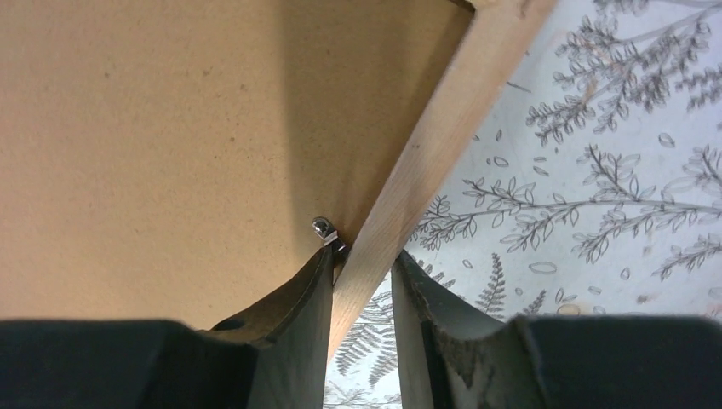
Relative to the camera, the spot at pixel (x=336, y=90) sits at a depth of 0.114 m.
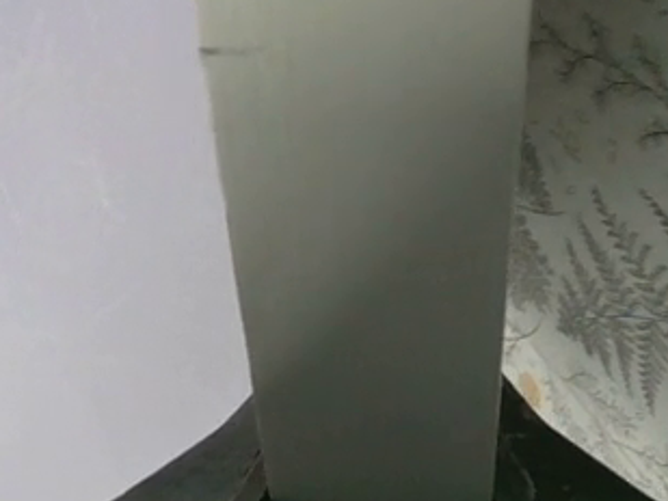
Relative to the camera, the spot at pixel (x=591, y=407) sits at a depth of 0.401 m.
